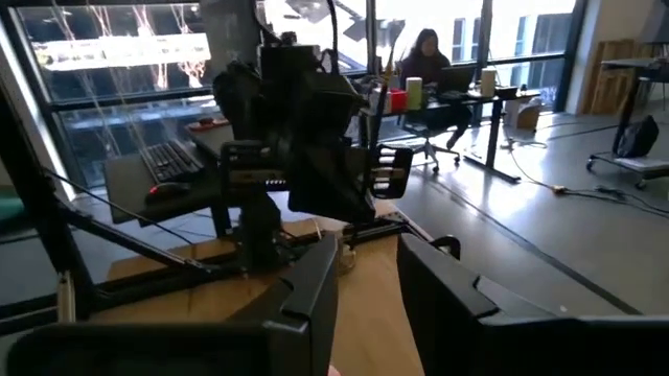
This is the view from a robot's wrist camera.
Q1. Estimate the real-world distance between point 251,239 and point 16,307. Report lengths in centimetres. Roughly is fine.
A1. That's roughly 48 centimetres.

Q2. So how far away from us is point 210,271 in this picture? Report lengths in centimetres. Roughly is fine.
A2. Maybe 74 centimetres.

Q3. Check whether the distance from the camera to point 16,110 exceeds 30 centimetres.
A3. Yes

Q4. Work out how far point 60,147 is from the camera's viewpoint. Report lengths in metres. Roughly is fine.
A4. Its depth is about 3.12 metres.

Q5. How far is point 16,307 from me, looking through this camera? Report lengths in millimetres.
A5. That's 679 millimetres.

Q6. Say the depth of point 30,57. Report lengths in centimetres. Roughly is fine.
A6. Approximately 283 centimetres.

